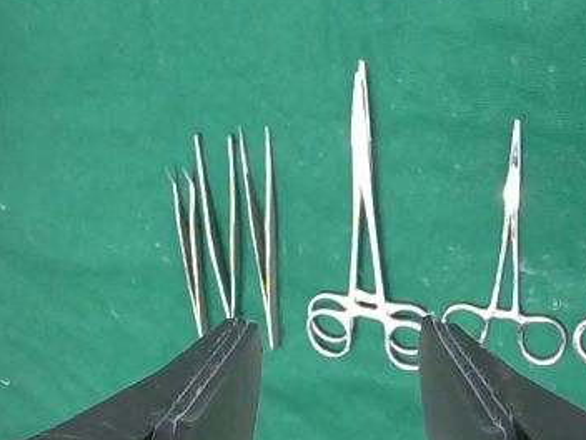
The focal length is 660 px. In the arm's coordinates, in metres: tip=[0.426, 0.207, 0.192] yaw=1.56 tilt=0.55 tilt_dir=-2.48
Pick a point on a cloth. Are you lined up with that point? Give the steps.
Cloth: at (115, 0)
Where the gripper would land: (472, 124)
Gap right in the picture ≈ -0.190 m
Gap up in the picture ≈ 0.047 m
Picture right, in the arm's axes = (cos(yaw), sin(yaw)) = (cos(1.56), sin(1.56)) = (0.011, 1.000)
Picture up, in the arm's axes = (-sin(yaw), cos(yaw)) = (-1.000, 0.011)
Move = gap right · picture right + gap up · picture up = -0.190 · (0.011, 1.000) + 0.047 · (-1.000, 0.011) = (-0.049, -0.189) m
New position = tip + move = (0.426, 0.207) + (-0.049, -0.189) = (0.377, 0.018) m
Length of the move = √((-0.049)² + (-0.189)²) = 0.195 m
Lined up (within 0.02 m)? 0.195 ≥ 0.02, so no
